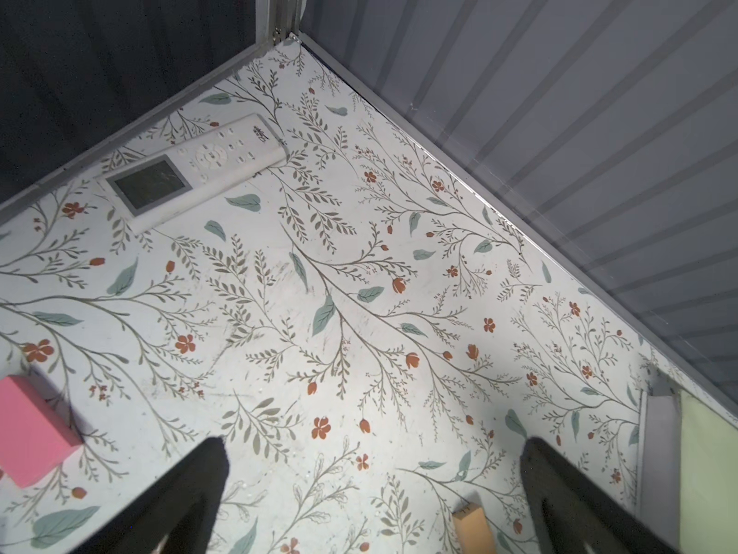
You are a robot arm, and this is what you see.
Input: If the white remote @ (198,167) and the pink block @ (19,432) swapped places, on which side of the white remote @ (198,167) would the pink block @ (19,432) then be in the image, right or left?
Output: right
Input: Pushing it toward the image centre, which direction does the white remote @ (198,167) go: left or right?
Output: right
